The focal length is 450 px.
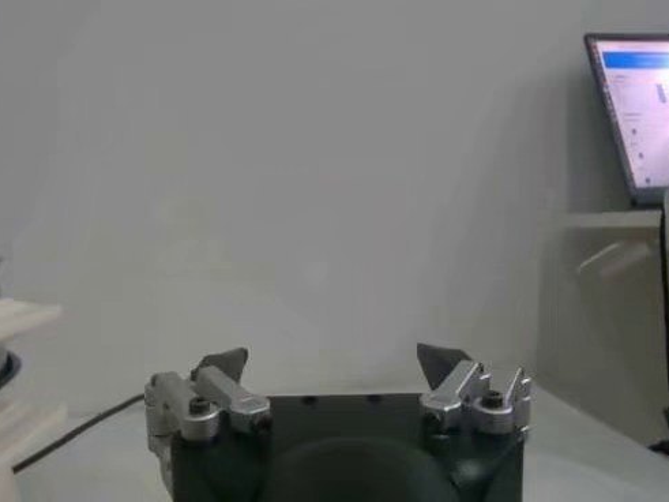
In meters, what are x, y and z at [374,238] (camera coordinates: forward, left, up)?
(0.635, -0.055, 0.018)

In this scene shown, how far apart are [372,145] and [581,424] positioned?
41.8 cm

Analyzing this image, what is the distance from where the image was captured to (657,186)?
22.61 inches

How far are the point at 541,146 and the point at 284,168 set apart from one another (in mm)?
379

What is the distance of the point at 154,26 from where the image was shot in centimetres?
56.3

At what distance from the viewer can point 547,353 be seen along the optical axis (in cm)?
68.6

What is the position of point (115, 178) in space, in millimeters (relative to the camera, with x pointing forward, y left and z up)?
(570, 283, 94)

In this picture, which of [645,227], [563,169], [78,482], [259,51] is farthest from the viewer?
[563,169]

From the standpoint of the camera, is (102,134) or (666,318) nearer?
(666,318)

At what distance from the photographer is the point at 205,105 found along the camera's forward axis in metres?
0.583

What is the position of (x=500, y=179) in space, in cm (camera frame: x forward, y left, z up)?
(66.1, -24.1, 10.4)

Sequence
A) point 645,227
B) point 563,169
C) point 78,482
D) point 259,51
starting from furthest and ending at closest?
1. point 563,169
2. point 259,51
3. point 645,227
4. point 78,482

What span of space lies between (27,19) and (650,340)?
953 mm

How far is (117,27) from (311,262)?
0.386 metres

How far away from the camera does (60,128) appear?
0.553 metres

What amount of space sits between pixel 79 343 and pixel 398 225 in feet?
1.507

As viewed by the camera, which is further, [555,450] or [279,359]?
[279,359]

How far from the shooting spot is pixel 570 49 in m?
0.667

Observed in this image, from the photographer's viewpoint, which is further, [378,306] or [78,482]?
[378,306]

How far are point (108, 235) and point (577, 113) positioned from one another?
0.685 meters

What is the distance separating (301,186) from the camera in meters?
0.613

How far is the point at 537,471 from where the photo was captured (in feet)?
1.286

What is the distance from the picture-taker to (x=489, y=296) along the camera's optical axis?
2.186ft
